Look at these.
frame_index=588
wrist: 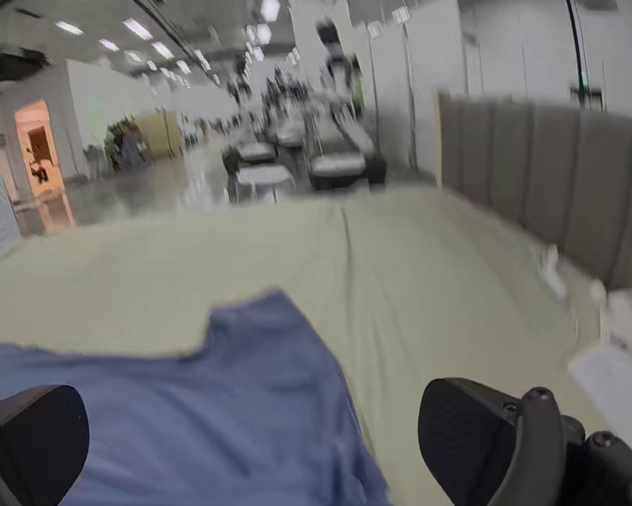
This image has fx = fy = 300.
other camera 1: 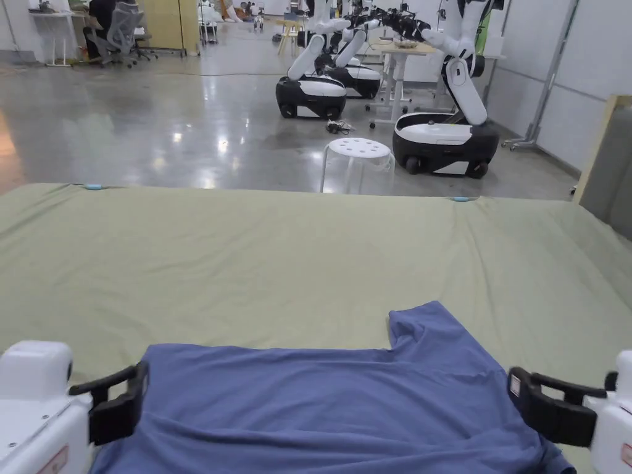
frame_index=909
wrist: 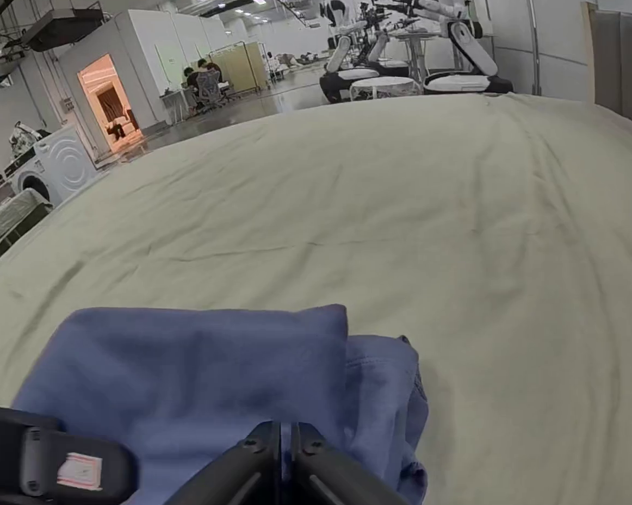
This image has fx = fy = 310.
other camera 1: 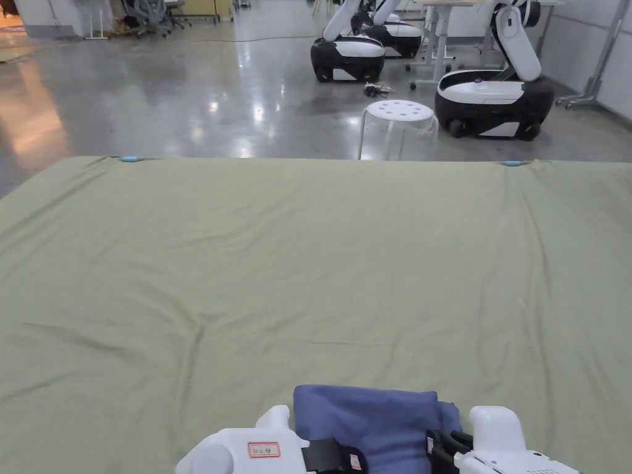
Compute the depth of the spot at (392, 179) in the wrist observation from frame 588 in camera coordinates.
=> About 10.2 ft.
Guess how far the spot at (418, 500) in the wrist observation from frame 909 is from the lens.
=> Estimated at 0.3 ft.
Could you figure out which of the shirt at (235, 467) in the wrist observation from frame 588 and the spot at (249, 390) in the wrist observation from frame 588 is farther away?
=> The spot at (249, 390) in the wrist observation from frame 588 is further.
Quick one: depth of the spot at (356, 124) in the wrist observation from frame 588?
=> Estimated at 8.3 ft.
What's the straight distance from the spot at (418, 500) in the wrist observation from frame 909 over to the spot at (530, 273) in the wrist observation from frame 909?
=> Around 0.6 ft, point to point.
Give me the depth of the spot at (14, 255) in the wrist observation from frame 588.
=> I'd say 2.4 ft.
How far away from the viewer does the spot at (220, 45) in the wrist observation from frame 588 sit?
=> The spot at (220, 45) in the wrist observation from frame 588 sits about 21.8 ft away.
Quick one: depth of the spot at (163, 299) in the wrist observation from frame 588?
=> The camera is 1.7 ft from the spot at (163, 299) in the wrist observation from frame 588.
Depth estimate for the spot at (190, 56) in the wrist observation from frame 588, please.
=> Somewhere near 20.9 ft.
